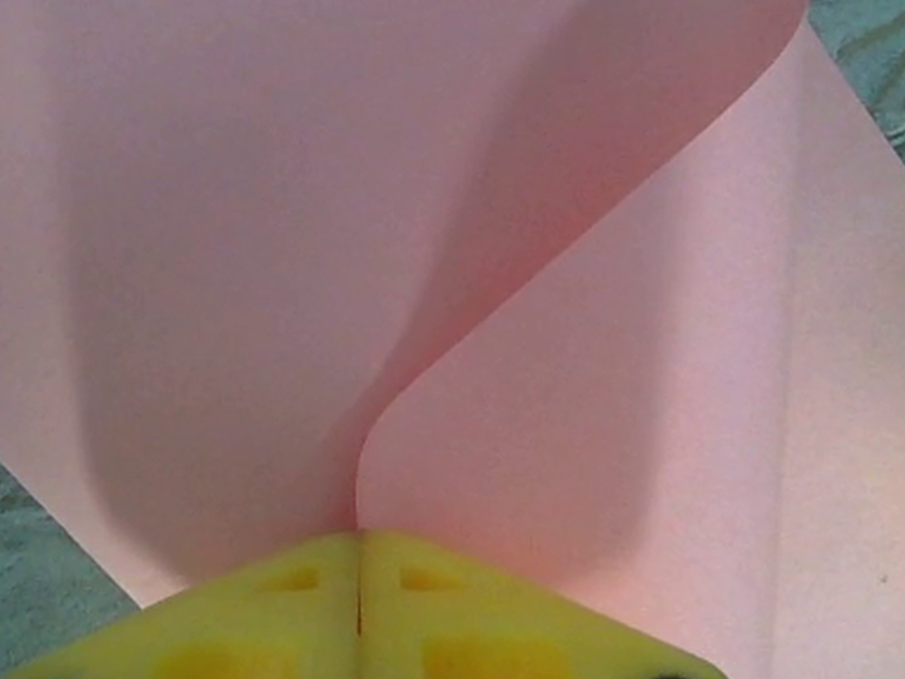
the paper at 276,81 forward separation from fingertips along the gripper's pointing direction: 2.2 centimetres
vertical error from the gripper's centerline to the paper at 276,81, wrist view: Up 4.6 centimetres
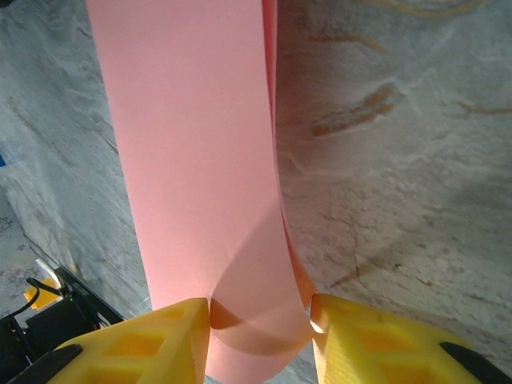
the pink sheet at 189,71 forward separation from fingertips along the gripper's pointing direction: 3.2 centimetres
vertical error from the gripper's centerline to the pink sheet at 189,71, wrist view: Up 6.5 centimetres
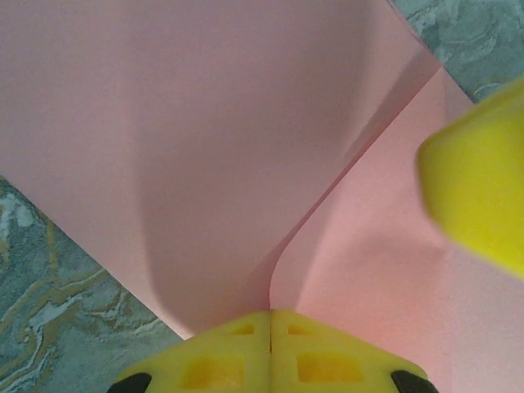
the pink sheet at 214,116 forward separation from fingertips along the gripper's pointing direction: 2.1 centimetres
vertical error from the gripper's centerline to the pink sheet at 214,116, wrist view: Up 4.8 centimetres
